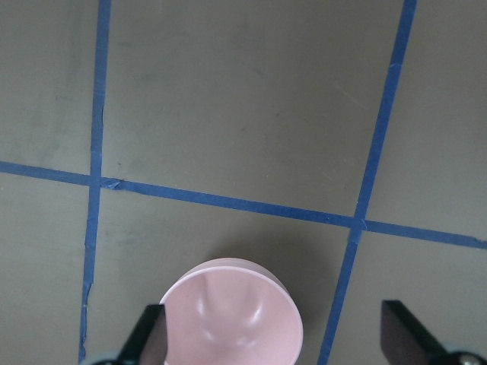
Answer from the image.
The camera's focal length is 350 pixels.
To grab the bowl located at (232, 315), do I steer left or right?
left

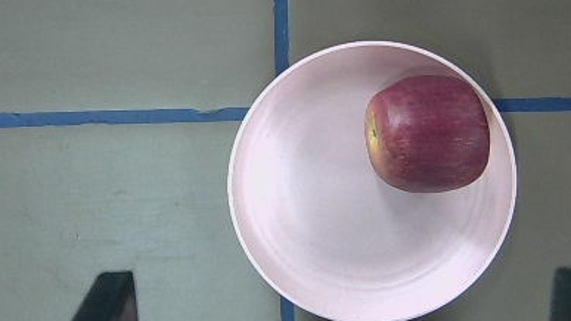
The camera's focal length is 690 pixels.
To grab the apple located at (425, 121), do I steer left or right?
right

